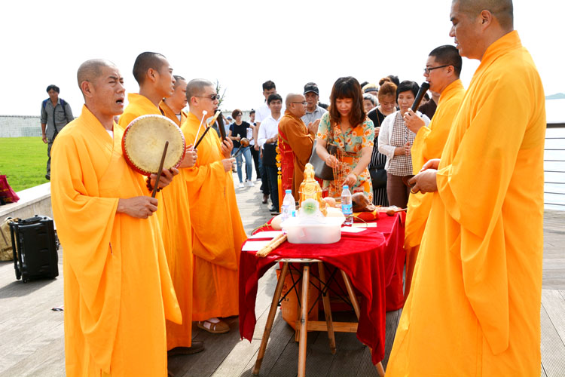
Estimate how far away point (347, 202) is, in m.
3.633
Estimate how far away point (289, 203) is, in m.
3.473
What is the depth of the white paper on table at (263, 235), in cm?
335.4
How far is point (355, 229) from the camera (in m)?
3.359
